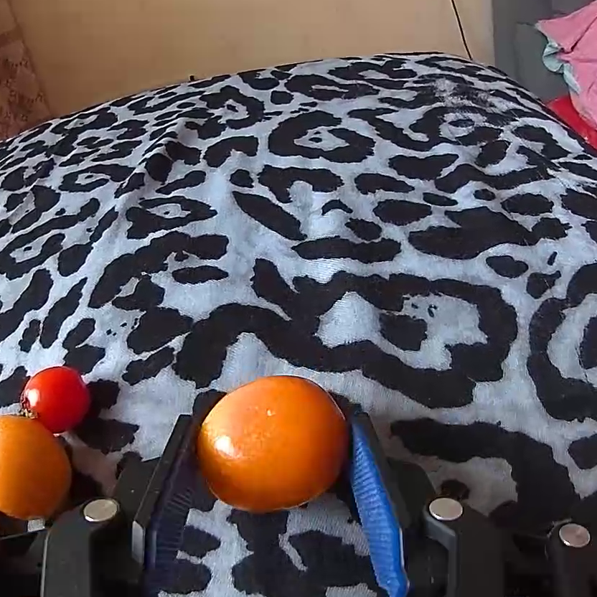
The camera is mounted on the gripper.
Width of the just-dropped orange at (275, 440) please.
About 1.5 inches
depth from camera for the smaller orange at (16, 466)
About 4.7 inches
Identify whichever of the just-dropped orange at (275, 440) and the red tomato at (55, 395) lies farther from the camera.
The red tomato
